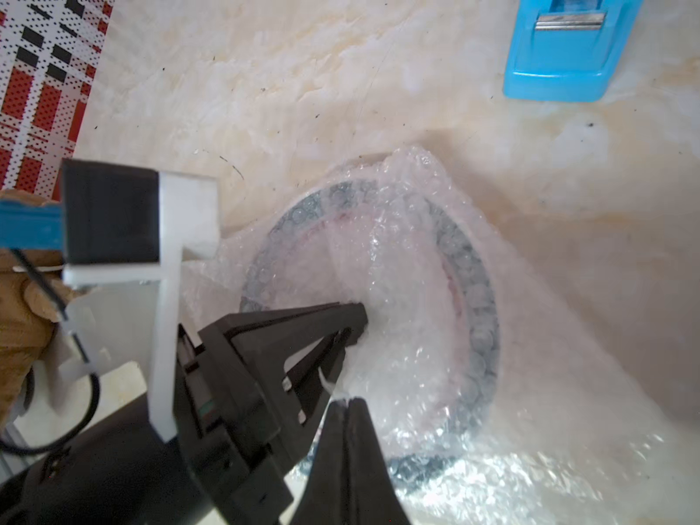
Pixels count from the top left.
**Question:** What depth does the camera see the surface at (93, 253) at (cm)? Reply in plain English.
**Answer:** The surface at (93, 253) appears at a camera distance of 9.3 centimetres.

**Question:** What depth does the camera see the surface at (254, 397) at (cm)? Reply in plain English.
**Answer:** The surface at (254, 397) appears at a camera distance of 11.4 centimetres.

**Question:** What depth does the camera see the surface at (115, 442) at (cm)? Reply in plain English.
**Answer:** The surface at (115, 442) appears at a camera distance of 11.6 centimetres.

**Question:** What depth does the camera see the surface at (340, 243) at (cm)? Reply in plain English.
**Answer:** The surface at (340, 243) appears at a camera distance of 20.1 centimetres.

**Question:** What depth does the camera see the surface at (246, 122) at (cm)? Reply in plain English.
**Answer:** The surface at (246, 122) appears at a camera distance of 28.8 centimetres.

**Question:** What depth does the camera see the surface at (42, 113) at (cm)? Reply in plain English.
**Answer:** The surface at (42, 113) appears at a camera distance of 47.7 centimetres.

